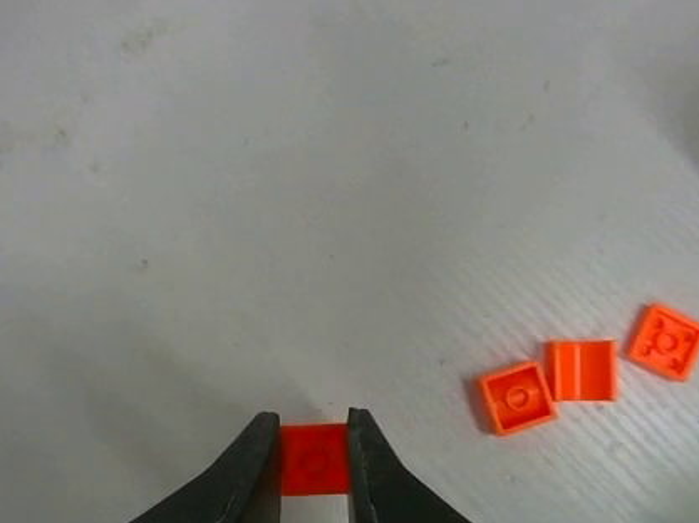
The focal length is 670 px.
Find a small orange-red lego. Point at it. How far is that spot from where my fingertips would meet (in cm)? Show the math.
Where the fingertips would meet: pixel (315, 426), depth: about 14.9 cm
Small orange-red lego: pixel (314, 456), depth: about 14.7 cm
Ahead = object depth - fingertip depth = 14.7 - 14.9 = -0.2 cm
Right of the fingertips: about 0.0 cm
Down from the fingertips: about 0.7 cm
Distance = sqrt(ahead^2 + right^2 + down^2) = sqrt((-0.2)^2 + 0.0^2 + 0.7^2) = 0.7 cm
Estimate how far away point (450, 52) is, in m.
0.18
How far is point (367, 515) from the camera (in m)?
0.09
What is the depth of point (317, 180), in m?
0.18
